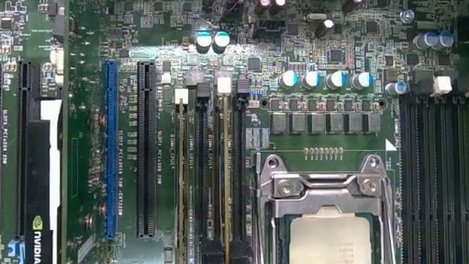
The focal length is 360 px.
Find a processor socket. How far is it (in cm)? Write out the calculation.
Pixel: (329, 233)
Opposite edges: (255, 230), (394, 230)
Apparent span = 394 − 255 = 139 px
Actual span ≈ 7.5 cm
Distance from the camera = focal length × actual span / apparent span = 360 × 7.5 / 139 = 19.4 cm
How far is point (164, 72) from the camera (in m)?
0.20
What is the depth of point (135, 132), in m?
0.19
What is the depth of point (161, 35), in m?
0.20
